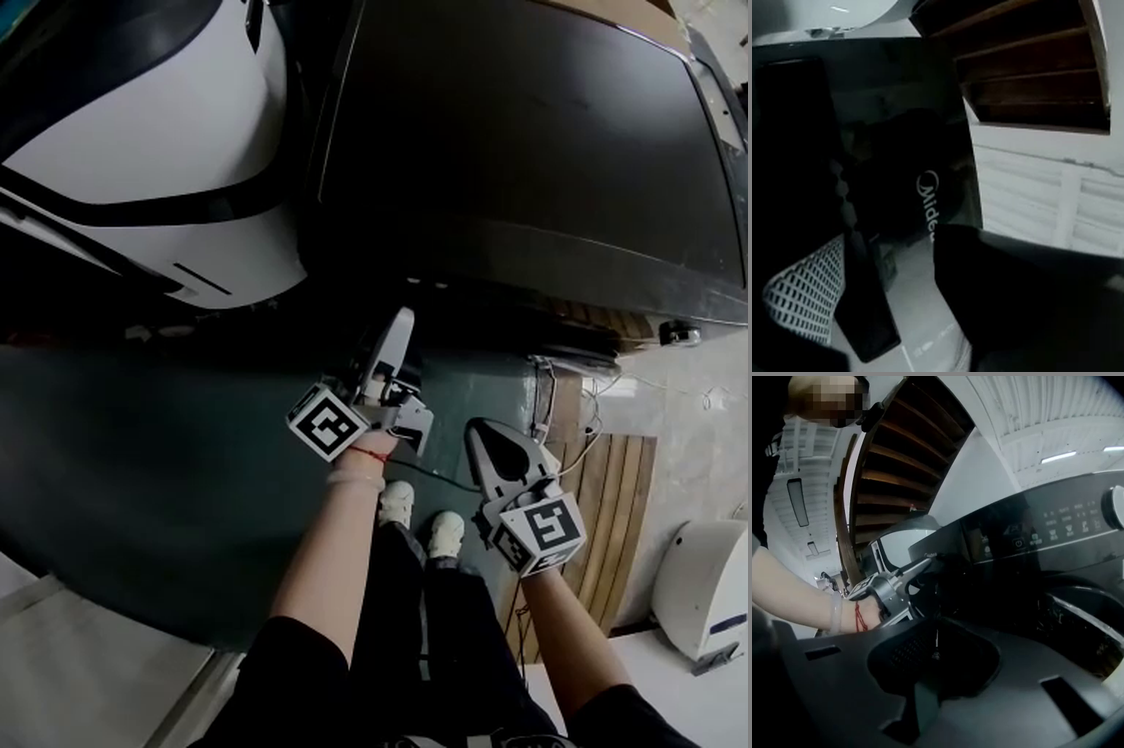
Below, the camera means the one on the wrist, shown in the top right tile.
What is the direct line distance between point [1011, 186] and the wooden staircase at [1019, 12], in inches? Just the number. 73
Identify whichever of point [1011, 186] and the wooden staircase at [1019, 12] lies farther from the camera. point [1011, 186]
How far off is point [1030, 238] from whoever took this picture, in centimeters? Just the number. 259
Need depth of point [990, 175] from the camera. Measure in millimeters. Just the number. 2701
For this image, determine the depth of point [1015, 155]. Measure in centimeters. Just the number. 199
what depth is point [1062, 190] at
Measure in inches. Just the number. 72
